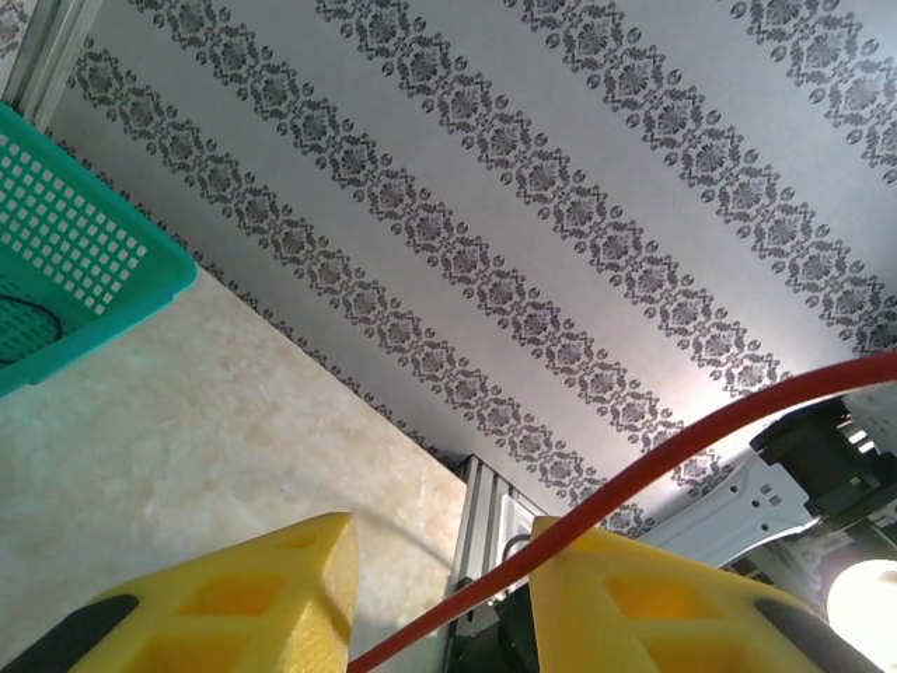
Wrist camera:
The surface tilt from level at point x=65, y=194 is 78 degrees.
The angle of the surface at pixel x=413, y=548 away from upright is 90 degrees.
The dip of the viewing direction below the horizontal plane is 22 degrees.
